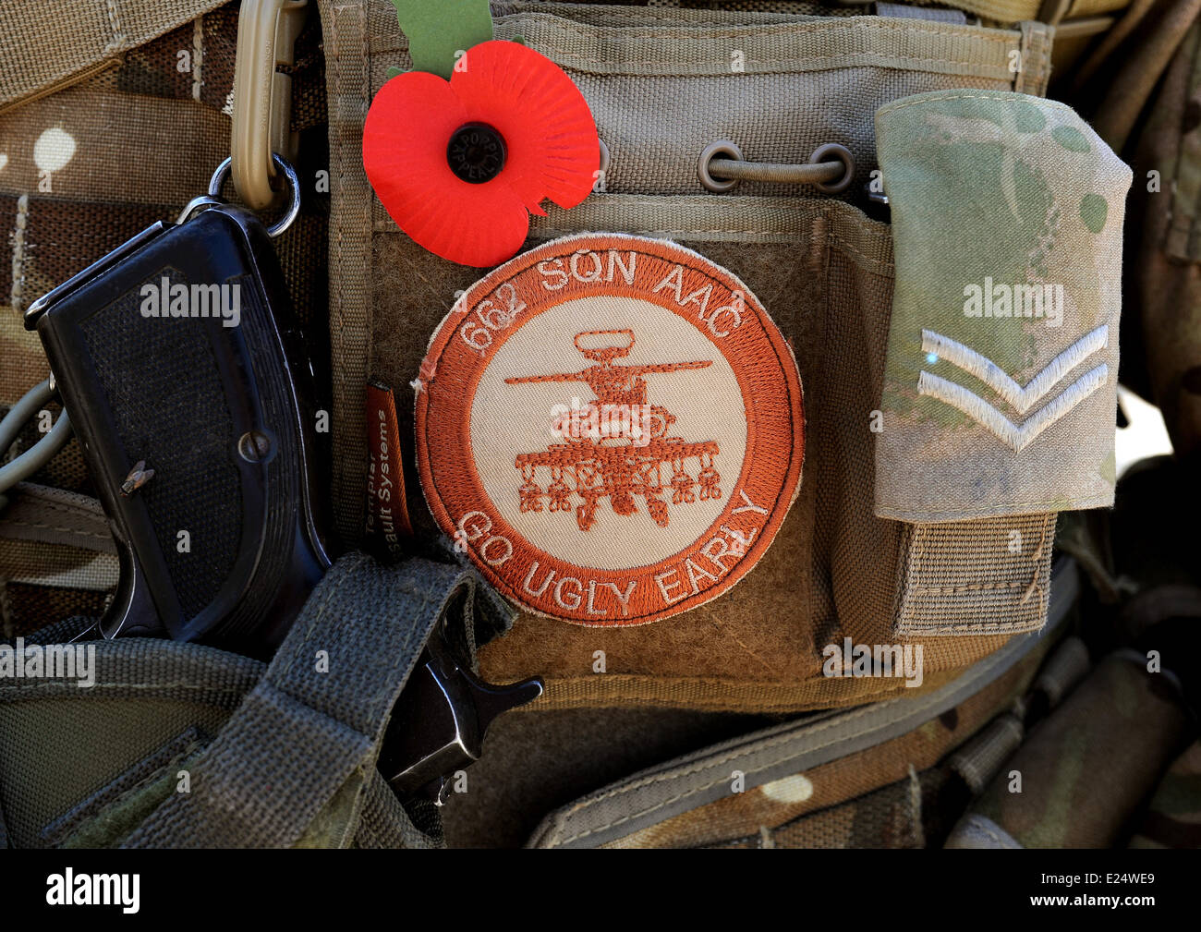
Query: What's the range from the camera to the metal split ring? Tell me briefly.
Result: The depth of the metal split ring is 30.4 centimeters.
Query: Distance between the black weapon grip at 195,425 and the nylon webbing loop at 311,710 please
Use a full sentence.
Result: The Euclidean distance from the black weapon grip at 195,425 to the nylon webbing loop at 311,710 measures 7.2 centimeters.
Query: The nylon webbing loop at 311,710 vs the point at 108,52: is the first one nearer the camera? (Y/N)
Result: Y
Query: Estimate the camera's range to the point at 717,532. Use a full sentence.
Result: From the lens, the point at 717,532 is about 30.0 centimeters away.
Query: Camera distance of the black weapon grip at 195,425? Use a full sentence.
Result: In this image, the depth of the black weapon grip at 195,425 is roughly 28.2 centimeters.
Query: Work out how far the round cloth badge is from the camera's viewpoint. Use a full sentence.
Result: The camera depth at the round cloth badge is 29.5 centimeters.
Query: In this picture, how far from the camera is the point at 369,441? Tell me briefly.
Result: The camera depth at the point at 369,441 is 30.2 centimeters.
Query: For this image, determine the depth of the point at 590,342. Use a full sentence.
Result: The point at 590,342 appears at a camera distance of 29.5 centimeters.
